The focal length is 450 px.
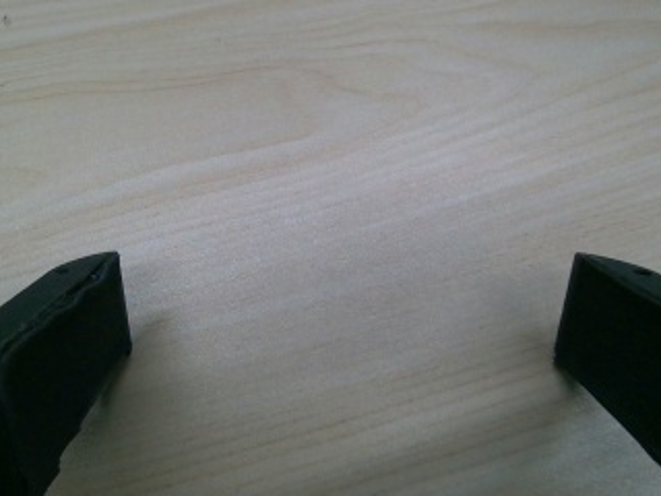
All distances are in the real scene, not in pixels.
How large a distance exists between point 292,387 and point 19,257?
7.4cm

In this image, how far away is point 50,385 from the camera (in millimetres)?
62

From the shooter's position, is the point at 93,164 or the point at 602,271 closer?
the point at 602,271

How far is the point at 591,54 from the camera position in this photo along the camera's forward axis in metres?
0.143

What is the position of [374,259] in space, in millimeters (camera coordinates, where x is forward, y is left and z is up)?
(108, -10, -3)

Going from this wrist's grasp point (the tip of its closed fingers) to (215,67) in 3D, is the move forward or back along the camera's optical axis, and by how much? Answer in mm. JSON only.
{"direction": "forward", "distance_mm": 20}

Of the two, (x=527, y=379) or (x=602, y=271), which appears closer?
(x=602, y=271)

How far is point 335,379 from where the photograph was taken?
9.6 centimetres

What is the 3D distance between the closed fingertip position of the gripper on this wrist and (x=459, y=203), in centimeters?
3.6

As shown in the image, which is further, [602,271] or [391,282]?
[391,282]

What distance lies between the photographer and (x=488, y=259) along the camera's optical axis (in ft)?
0.361

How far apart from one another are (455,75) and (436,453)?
0.105 metres

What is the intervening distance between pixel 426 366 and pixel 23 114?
129 mm

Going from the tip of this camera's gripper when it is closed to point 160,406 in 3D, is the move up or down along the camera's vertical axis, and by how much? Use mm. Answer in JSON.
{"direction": "down", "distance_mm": 26}

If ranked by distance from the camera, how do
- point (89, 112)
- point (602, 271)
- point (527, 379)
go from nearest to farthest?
1. point (602, 271)
2. point (527, 379)
3. point (89, 112)

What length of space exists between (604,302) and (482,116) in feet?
0.229

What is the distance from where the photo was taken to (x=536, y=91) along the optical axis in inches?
5.32

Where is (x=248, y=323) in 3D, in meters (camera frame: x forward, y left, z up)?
(0.100, 0.018, -0.017)

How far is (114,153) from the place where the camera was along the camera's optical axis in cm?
11.9

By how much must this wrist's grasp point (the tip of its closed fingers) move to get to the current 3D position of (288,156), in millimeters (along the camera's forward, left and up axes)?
(7, 14, 32)

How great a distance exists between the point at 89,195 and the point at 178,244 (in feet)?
0.095

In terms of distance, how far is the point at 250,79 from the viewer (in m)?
0.133

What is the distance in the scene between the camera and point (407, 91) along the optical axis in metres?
0.133

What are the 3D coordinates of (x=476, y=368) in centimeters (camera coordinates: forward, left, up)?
(9.8, -3.1, -2.6)

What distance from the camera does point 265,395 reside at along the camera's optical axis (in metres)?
0.093

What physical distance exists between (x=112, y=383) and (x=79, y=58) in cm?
10.2

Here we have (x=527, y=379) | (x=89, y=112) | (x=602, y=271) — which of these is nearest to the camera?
(x=602, y=271)
